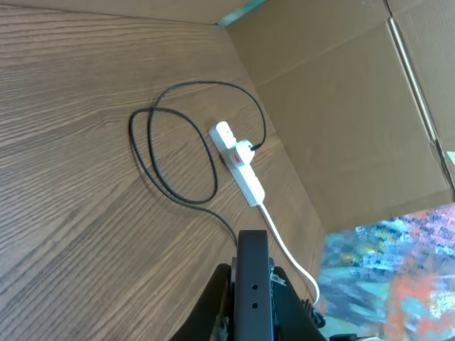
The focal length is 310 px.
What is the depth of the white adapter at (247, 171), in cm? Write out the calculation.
Physical size: about 20.3 cm
Edge pixels: (220, 122), (263, 198)
Apparent size = sqrt((263 - 220)^2 + (198 - 122)^2) = 87 px
Depth = focal length * physical size / apparent size = 310 * 20.3 / 87 = 72.3 cm
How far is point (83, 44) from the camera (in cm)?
45.7
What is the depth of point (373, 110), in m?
0.935
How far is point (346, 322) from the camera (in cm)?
127.4
